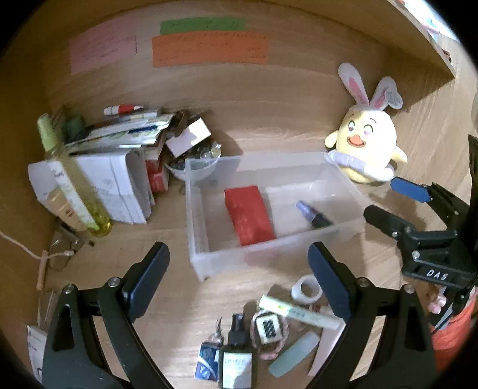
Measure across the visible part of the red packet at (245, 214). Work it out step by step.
Physical span ≈ 5.6 cm
Endpoints: (231, 220), (266, 208)
Span in pixels = √((266 - 231)² + (220 - 208)²) = 37 px
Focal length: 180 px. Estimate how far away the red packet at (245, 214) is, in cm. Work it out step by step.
Distance from the camera = focal length × physical span / span in pixels = 180 × 5.6 / 37 = 27.2 cm
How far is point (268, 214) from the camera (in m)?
0.298
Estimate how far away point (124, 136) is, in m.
0.209
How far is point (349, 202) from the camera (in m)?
0.263
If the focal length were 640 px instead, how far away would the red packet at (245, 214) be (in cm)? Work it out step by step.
Distance from the camera = focal length × physical span / span in pixels = 640 × 5.6 / 37 = 96.9 cm
